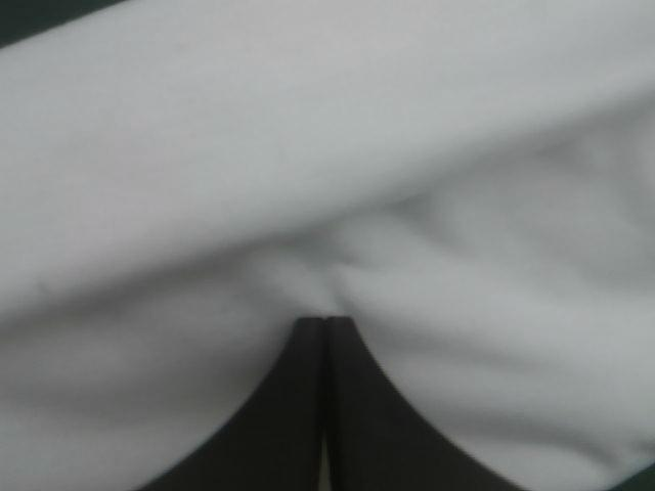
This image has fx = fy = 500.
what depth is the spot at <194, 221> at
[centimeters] 10.4 centimeters from the camera.
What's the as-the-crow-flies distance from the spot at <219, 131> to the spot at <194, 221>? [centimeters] About 2.0 centimeters.
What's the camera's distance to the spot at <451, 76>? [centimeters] The depth is 11.4 centimeters.
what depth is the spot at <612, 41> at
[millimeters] Roughly 118 millimeters.
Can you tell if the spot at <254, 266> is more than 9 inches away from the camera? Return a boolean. false
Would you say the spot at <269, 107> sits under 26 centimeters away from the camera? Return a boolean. true
